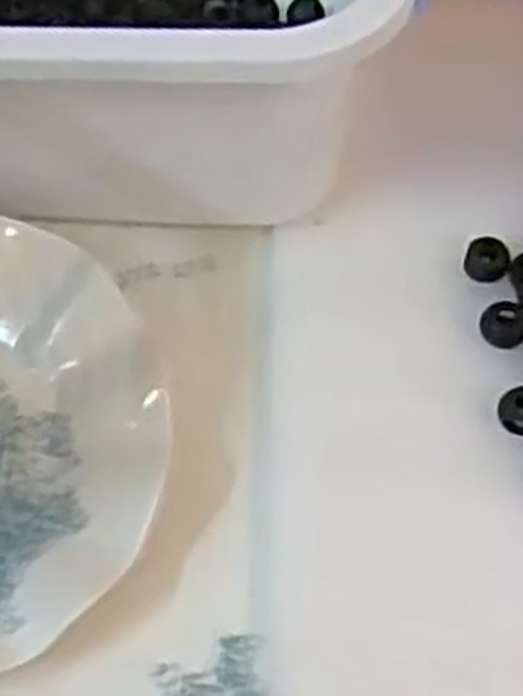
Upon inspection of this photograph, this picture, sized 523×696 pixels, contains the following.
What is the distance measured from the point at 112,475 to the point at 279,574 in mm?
69

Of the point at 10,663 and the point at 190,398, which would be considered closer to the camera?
the point at 10,663

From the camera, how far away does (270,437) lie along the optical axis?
16.23 inches

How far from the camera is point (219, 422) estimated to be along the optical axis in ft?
1.361

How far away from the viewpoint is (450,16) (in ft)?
1.747

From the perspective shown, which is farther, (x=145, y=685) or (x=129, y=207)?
(x=129, y=207)

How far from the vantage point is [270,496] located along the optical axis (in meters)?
0.400

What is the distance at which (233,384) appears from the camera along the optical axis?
0.424 meters

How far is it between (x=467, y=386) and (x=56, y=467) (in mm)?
155

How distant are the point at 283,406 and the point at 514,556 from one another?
0.097 m

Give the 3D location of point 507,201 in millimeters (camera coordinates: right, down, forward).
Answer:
(100, -60, 469)

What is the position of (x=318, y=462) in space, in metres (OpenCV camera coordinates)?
(0.020, 0.042, 0.405)

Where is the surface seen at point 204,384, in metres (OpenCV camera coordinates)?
(-0.022, 0.014, 0.424)

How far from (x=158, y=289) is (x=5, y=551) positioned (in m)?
0.126

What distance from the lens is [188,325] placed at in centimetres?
43.8

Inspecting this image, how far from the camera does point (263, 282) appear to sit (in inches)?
17.71

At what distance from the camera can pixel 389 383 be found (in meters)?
0.424

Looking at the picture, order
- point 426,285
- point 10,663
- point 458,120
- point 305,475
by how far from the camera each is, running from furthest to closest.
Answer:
point 458,120 > point 426,285 > point 305,475 > point 10,663

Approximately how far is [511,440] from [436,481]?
0.104 feet

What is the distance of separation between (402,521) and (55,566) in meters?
0.122

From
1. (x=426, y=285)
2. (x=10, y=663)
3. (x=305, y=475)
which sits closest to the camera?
(x=10, y=663)

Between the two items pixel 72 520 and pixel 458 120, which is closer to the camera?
pixel 72 520

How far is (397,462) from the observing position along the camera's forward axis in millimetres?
406
